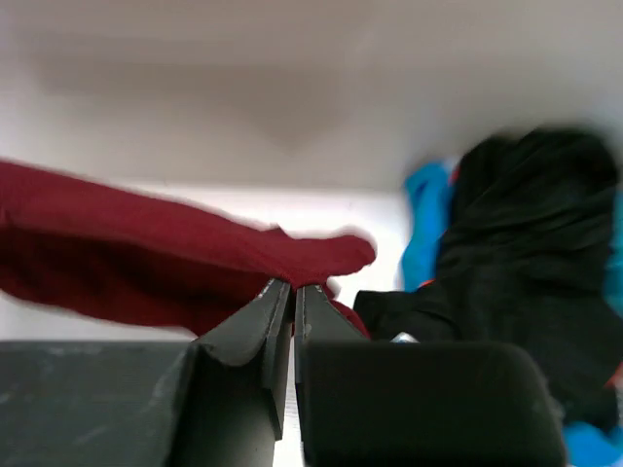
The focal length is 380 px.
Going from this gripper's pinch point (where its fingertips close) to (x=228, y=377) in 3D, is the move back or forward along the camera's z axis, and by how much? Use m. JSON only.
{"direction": "back", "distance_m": 0.104}

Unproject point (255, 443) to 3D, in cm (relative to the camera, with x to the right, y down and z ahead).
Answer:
(-1.1, 4.0, 7.5)

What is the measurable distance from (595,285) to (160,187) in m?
0.654

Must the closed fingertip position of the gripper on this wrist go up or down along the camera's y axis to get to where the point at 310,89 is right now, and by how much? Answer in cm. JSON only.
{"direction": "up", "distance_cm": 19.1}

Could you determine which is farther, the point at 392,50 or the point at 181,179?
the point at 181,179

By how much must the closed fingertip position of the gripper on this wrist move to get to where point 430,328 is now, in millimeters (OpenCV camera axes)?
(139, 83, 277)

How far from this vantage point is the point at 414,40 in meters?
0.382

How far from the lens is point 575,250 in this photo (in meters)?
0.476

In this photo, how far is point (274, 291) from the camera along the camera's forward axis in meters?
0.119

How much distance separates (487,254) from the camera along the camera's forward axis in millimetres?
489

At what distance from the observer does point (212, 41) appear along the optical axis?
1.257 ft

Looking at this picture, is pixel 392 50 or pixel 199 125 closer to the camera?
pixel 392 50

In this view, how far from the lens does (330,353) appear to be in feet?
0.118

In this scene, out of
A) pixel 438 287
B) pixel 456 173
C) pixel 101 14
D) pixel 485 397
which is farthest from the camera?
pixel 456 173

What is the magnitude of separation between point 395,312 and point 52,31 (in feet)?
1.528

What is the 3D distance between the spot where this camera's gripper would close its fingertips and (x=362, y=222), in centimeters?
47.3

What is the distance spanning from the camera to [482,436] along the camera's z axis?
0.030 metres

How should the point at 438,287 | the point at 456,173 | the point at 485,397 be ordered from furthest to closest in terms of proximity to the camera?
the point at 456,173 > the point at 438,287 > the point at 485,397

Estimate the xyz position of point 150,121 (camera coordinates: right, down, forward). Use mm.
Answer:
(-212, -155, 497)

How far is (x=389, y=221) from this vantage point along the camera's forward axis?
0.609 meters

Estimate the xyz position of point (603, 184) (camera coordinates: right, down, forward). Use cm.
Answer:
(39.2, -7.4, 50.7)

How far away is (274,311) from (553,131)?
21.92 inches

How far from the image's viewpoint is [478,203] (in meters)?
0.525

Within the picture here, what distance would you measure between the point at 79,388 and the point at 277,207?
60.3 centimetres

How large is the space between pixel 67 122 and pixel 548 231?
648 mm

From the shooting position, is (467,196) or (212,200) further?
(212,200)

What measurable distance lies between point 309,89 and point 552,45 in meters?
0.260
